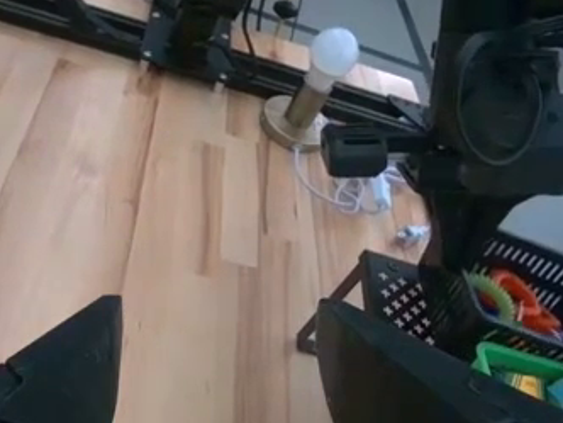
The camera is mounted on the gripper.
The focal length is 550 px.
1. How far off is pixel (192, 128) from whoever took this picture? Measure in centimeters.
68.8 cm.
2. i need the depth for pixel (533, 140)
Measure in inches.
11.7 in.
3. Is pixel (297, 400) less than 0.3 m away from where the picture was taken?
No.
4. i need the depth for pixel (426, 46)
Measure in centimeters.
329.4 cm.
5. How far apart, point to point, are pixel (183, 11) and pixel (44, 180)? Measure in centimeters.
30.4 cm.
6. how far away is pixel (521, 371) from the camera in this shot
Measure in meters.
0.360 m.
